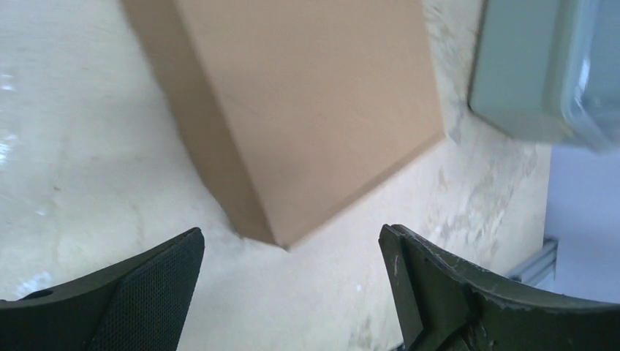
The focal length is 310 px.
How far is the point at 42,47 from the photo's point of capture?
0.520 ft

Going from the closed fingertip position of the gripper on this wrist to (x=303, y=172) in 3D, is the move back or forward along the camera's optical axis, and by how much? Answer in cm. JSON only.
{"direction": "forward", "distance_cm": 4.0}

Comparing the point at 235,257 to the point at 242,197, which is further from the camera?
the point at 235,257

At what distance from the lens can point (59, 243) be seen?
171mm

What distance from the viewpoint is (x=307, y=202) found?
19.3 centimetres

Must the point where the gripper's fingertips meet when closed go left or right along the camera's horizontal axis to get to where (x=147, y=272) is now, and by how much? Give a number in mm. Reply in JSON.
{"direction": "left", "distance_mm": 44}

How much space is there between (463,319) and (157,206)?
0.183 meters

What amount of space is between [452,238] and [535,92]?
0.201 m

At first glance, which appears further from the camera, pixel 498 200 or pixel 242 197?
pixel 498 200

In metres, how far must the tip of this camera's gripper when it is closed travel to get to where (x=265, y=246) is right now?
0.111

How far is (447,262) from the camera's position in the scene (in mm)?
98

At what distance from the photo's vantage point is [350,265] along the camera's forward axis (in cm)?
31.0

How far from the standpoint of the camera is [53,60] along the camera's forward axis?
16.1 centimetres

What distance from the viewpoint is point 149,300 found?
0.097 meters

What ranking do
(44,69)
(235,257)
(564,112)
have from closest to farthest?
1. (44,69)
2. (235,257)
3. (564,112)

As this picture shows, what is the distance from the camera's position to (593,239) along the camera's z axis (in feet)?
2.046

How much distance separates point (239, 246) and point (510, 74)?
352 mm

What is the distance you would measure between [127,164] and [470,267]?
0.187 metres

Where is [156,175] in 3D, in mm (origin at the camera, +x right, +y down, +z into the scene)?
(-100, -2, 197)

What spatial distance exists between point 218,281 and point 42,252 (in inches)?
4.13

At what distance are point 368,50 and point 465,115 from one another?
255 millimetres

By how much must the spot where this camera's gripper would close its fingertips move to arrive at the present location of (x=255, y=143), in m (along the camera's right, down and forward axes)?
(-0.024, -0.043, 0.020)

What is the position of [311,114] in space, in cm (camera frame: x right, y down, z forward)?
(-0.2, -3.8, 18.8)

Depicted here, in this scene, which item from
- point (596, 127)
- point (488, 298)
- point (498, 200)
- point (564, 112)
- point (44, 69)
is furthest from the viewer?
point (498, 200)

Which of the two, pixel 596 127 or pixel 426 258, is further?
pixel 596 127

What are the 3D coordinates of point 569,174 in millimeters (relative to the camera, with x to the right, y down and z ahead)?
(524, -8, 637)

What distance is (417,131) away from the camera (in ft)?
0.824
